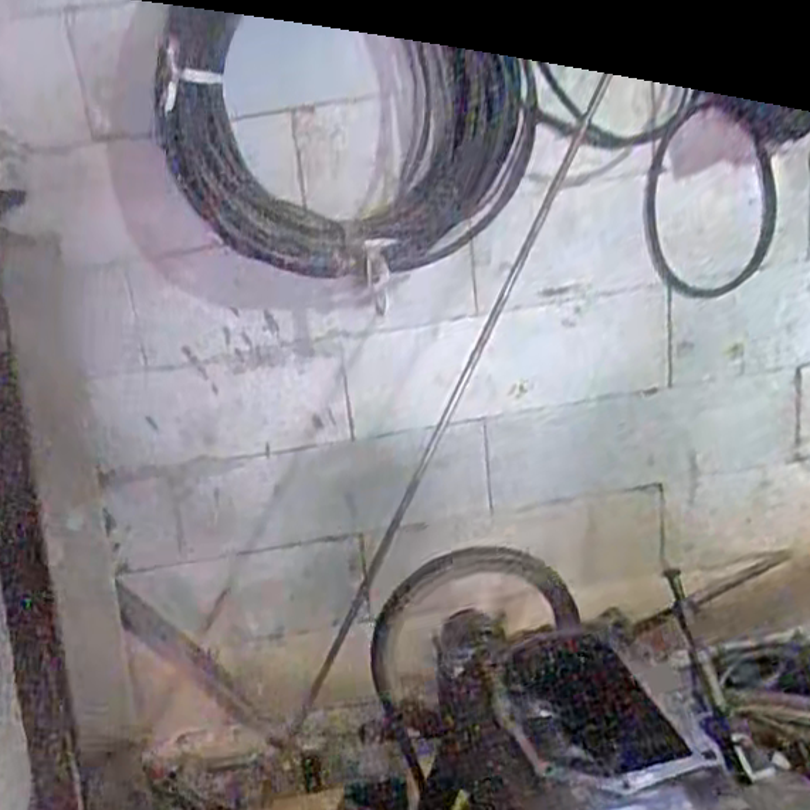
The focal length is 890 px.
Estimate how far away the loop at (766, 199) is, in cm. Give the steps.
Edge pixels: (709, 104), (709, 299)
Physical size ≈ 31.8 cm
Apparent size = 299 - 104 = 195 px
Distance = focal length × physical size / apparent size = 890 × 31.8 / 195 = 145.1 cm
